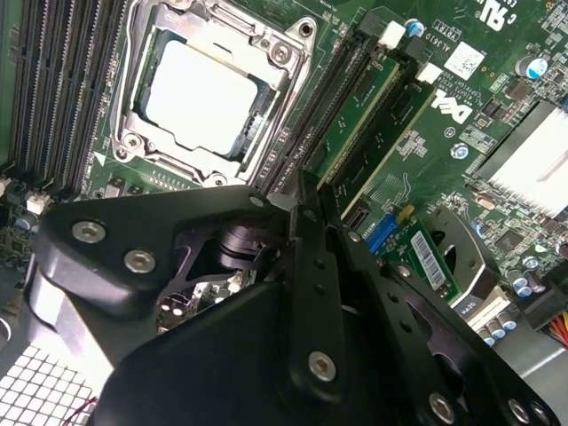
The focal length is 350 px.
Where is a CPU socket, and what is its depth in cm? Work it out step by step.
Pixel: (214, 79)
Edge pixels: (122, 77), (292, 107)
Span in the image = √((292 - 122)² + (107 - 77)²) = 173 px
Actual span ≈ 7.8 cm
Distance from the camera = focal length · actual span / span in the image = 350 · 7.8 / 173 = 15.8 cm
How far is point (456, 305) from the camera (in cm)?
13.1
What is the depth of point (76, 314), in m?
0.066
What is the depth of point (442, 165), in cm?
17.6
